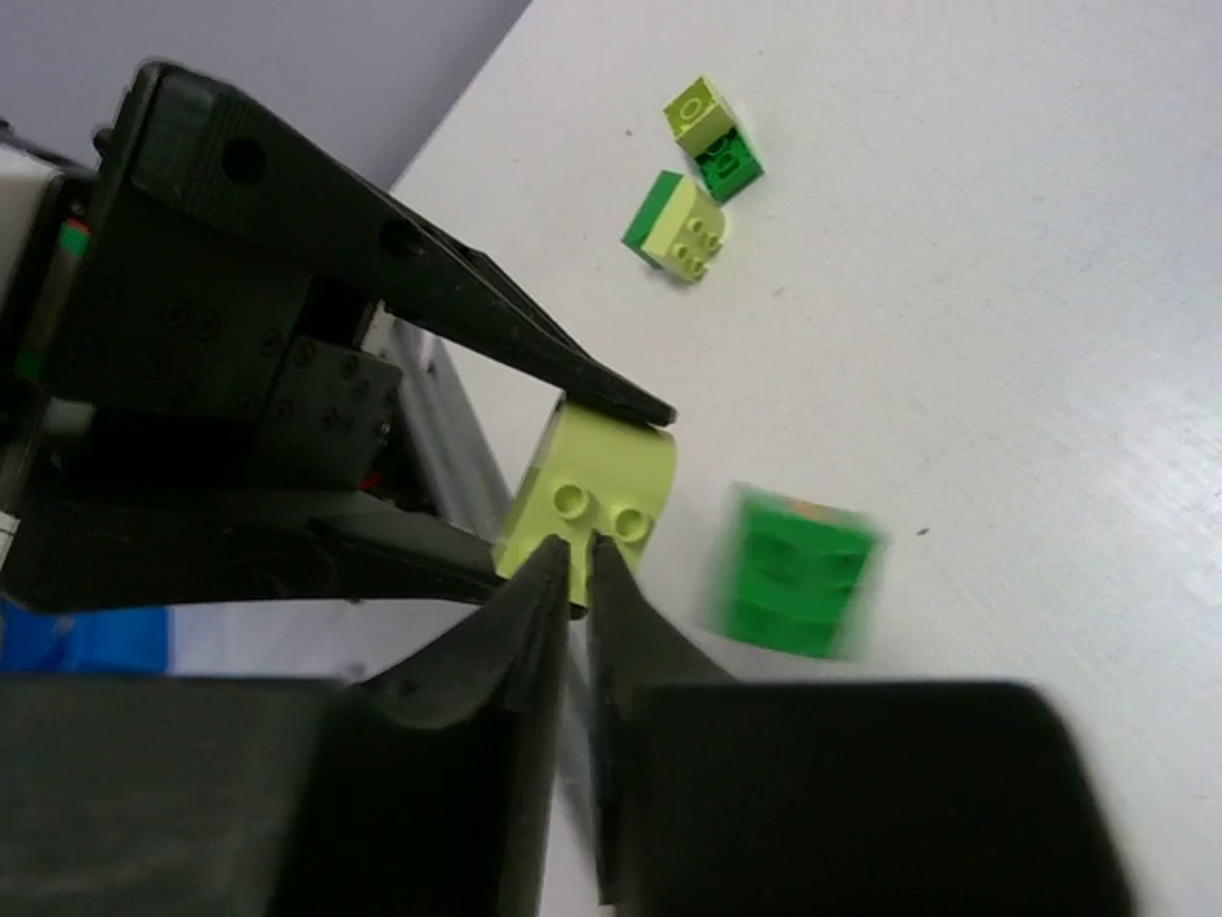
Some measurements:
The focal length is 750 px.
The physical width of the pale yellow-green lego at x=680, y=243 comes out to 39 mm.
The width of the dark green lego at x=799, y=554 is 30 mm.
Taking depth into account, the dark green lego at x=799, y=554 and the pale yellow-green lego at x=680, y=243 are 275 mm apart.
